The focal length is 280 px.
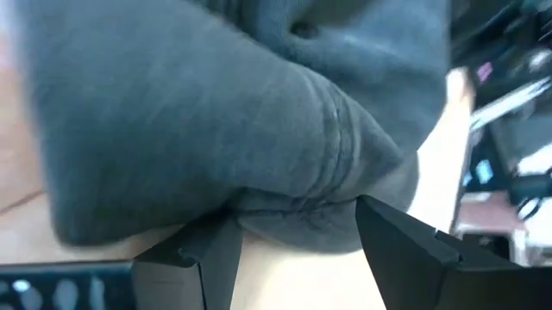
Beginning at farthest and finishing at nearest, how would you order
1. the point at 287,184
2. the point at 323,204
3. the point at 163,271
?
the point at 323,204
the point at 287,184
the point at 163,271

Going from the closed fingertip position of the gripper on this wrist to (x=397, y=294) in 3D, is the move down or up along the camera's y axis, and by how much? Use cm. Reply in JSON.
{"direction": "down", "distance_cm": 2.0}

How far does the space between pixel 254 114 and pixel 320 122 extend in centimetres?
2.4

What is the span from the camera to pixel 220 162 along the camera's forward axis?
0.08 meters

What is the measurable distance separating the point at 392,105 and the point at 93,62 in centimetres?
12.3

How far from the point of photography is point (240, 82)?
77 millimetres

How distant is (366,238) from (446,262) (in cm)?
3.8

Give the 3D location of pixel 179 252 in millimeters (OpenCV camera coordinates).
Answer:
(-22, 21, 62)

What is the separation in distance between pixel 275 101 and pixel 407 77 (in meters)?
0.09

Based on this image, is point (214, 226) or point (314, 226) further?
point (314, 226)

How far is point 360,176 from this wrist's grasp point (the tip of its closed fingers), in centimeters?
2.6

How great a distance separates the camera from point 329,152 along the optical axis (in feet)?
0.31

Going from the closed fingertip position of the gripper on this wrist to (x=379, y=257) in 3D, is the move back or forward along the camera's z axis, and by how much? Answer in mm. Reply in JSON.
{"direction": "back", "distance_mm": 21}

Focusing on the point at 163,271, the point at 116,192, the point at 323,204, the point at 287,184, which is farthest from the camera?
the point at 323,204

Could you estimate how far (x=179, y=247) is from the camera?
0.06 meters

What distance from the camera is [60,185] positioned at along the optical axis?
2.51 inches

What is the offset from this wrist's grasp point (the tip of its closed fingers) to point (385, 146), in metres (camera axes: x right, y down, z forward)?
(0.034, -0.024, 0.005)

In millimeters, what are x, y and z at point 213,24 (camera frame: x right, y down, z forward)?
(-18, -37, 76)

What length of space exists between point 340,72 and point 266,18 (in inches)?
1.53

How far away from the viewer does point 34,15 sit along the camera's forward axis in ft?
0.18

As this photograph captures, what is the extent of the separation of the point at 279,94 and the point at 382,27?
8.8 cm

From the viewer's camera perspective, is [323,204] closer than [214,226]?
No

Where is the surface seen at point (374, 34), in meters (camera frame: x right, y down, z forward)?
(0.047, -0.060, 0.135)

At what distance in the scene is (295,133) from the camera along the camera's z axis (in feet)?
0.28

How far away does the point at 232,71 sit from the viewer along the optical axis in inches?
3.00

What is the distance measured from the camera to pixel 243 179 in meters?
0.08

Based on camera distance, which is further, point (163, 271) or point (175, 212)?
point (175, 212)
